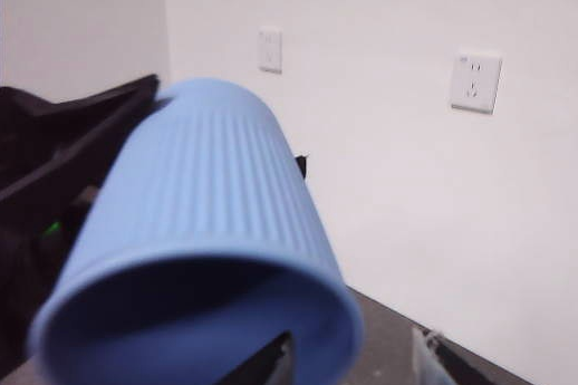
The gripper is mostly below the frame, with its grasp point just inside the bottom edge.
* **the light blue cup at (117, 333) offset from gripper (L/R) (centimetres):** left: 7.2
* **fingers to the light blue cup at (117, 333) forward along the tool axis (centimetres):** 2.4
